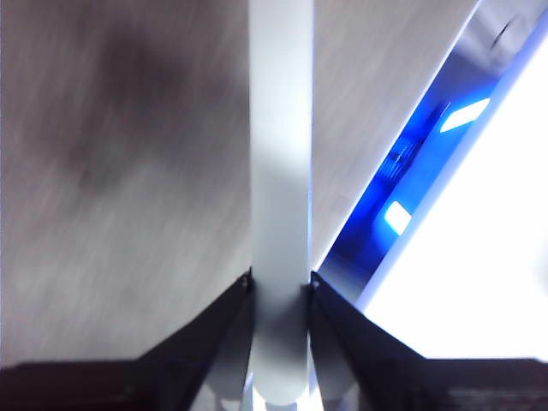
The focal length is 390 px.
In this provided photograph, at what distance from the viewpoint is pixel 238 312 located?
0.334 ft

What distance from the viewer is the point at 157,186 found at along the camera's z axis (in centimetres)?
23.5

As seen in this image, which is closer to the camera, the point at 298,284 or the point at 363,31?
the point at 298,284

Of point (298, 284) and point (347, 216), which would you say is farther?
point (347, 216)

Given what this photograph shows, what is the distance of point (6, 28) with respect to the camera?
0.734 ft

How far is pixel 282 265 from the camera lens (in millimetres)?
113

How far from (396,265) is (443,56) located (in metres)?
0.128

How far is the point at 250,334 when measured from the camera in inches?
4.70

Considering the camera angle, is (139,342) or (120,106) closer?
(120,106)

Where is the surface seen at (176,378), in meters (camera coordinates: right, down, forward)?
(-0.016, 0.027, 0.062)

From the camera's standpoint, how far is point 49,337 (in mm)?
251

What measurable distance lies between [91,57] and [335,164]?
154mm

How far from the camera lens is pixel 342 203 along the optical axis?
9.25 inches

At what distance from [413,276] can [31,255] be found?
0.242 meters

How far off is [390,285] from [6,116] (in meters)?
0.258

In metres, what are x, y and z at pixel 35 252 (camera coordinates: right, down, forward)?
(-0.152, 0.029, 0.243)

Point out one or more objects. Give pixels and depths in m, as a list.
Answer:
- grey handle [280,171]: 0.108 m

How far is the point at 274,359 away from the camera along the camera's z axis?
11.7cm
